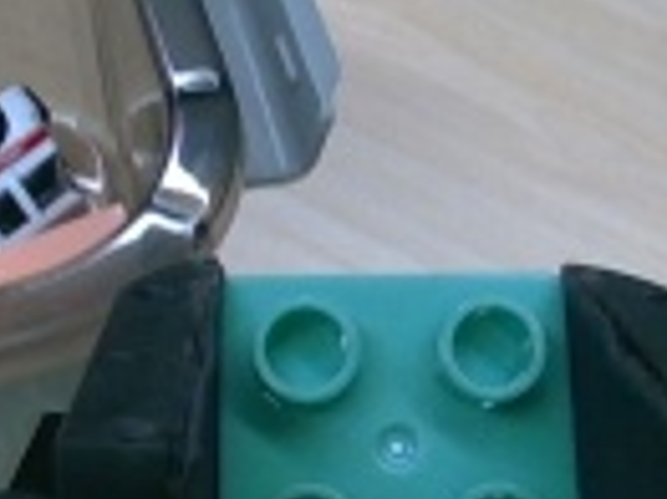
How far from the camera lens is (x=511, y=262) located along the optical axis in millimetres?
306

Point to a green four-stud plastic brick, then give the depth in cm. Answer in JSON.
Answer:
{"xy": [394, 445], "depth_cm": 9.3}

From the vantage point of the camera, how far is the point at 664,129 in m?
0.330

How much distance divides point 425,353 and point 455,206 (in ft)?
0.727

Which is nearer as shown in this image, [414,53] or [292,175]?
[292,175]

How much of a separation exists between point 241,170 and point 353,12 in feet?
0.647

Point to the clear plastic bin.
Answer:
(134,129)

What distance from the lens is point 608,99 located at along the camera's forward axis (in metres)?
0.336

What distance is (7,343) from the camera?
0.149 m

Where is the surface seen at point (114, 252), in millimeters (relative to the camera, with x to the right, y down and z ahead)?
(-31, 0, 156)

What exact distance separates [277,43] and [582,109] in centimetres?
15.5

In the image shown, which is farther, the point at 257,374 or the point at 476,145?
the point at 476,145

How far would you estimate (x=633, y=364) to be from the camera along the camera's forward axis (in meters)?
0.084

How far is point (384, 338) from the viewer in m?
0.096

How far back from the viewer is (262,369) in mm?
93

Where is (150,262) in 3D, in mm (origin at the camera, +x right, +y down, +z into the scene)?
(-26, 2, 155)

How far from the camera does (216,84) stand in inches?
6.75

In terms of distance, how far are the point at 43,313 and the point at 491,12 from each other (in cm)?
23.6
